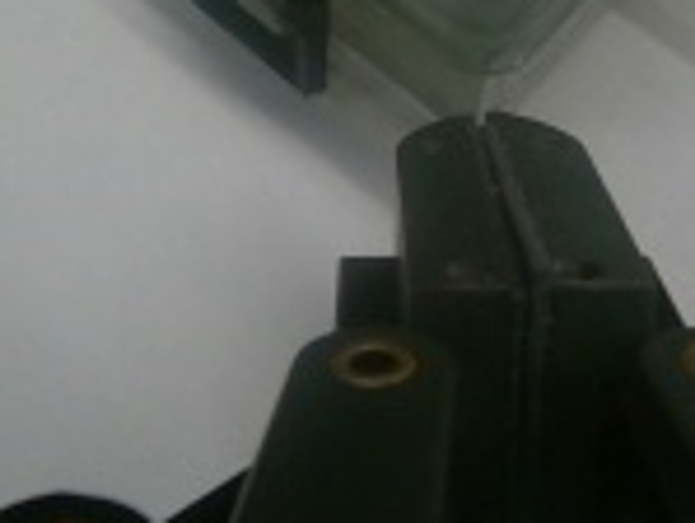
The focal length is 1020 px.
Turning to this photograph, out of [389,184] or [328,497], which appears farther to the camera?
[389,184]

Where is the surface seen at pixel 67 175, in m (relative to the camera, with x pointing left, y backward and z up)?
(0.044, -0.162, 0.014)

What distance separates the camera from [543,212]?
87 mm

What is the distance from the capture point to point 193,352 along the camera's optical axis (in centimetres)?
15.3

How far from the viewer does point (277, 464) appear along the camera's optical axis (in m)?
0.065

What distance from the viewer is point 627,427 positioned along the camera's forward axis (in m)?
0.078

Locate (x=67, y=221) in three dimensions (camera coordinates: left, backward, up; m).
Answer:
(0.043, -0.160, 0.007)

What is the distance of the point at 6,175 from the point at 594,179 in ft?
0.341

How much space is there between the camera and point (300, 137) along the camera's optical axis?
16.0cm

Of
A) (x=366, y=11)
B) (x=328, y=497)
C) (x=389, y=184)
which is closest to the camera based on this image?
(x=328, y=497)

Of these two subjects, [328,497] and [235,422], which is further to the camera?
[235,422]

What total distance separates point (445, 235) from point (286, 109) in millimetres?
81

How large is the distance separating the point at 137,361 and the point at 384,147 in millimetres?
49

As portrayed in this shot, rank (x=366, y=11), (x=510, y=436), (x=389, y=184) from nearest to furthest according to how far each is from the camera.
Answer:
(x=510, y=436)
(x=366, y=11)
(x=389, y=184)

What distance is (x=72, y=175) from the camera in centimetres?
16.2

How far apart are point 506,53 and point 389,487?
0.068 metres

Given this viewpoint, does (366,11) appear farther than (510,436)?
Yes

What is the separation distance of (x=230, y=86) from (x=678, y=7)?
74mm

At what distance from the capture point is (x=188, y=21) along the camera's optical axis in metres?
0.167

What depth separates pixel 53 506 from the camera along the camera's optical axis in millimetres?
65

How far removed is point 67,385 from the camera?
0.503 ft

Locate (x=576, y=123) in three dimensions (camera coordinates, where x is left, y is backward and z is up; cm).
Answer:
(-3.6, -15.6, 2.2)

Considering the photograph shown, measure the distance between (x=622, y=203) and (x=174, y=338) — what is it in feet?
0.230
